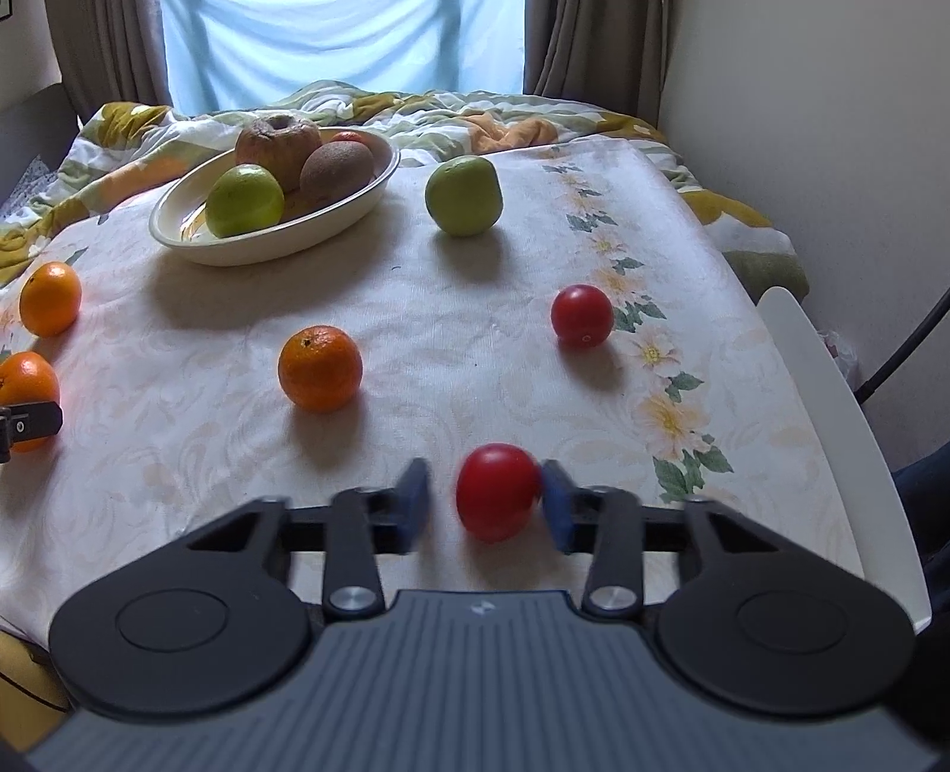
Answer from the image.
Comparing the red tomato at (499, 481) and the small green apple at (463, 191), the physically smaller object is the red tomato.
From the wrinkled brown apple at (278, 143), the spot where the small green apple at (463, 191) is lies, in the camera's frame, 132 millimeters right, 55 millimeters down and 16 millimeters back.
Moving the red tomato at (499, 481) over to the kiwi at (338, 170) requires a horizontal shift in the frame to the left.
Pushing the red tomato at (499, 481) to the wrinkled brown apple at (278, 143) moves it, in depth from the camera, farther
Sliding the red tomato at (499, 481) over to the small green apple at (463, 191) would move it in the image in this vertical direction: up.
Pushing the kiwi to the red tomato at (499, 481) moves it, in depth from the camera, closer
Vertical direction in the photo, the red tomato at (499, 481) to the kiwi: up.
